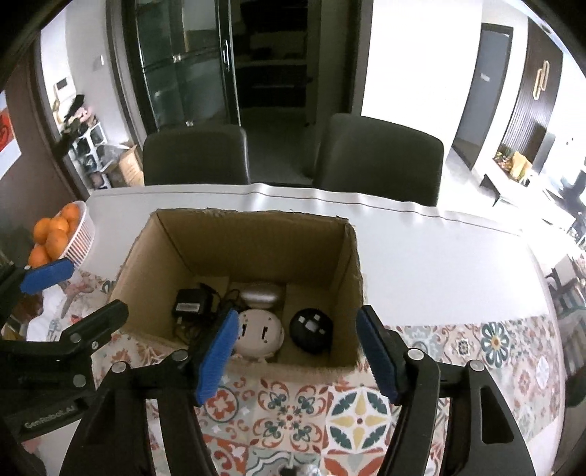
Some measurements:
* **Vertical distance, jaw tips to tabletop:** 19 cm
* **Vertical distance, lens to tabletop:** 32 cm
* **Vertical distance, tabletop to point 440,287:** 0 cm
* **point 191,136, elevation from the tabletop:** 10 cm
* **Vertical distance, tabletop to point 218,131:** 10 cm
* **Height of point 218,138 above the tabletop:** 9 cm
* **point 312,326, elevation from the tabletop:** 4 cm
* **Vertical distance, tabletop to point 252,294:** 4 cm
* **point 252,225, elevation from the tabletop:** 14 cm
